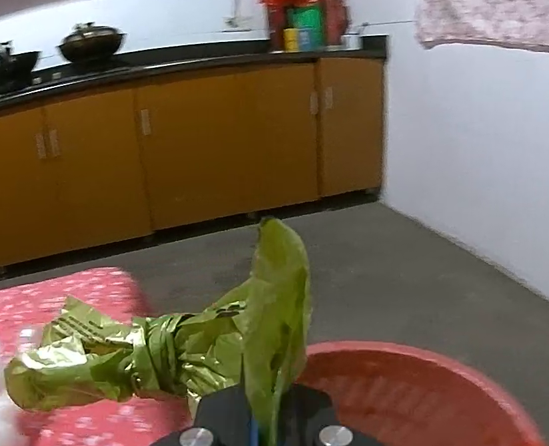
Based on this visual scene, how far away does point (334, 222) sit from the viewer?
1.900 meters

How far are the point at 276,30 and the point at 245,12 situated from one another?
0.688 feet

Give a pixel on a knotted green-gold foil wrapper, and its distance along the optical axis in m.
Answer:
[160,350], 0.139 m

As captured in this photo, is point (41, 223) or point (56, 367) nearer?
point (56, 367)

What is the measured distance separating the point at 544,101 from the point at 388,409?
120.2 centimetres

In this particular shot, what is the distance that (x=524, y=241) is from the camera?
4.211ft

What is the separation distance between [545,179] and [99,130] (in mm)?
1635

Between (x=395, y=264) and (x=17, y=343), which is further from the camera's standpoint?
(x=395, y=264)

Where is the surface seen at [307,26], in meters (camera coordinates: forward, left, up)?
(1.904, -0.170, 0.996)

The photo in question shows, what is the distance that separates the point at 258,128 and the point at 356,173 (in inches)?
22.14

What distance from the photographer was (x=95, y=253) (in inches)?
67.53

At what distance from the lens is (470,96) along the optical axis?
139.4cm

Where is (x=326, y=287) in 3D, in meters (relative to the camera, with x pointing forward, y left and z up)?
(1.383, -0.177, -0.221)

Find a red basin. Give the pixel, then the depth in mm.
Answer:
(466, 390), 311 mm

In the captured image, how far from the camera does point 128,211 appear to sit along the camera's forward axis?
1646 millimetres

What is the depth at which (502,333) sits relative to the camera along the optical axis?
107.4 cm

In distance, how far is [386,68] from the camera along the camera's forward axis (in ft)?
6.054

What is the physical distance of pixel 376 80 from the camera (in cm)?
184.8

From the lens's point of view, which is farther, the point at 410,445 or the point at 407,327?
the point at 407,327
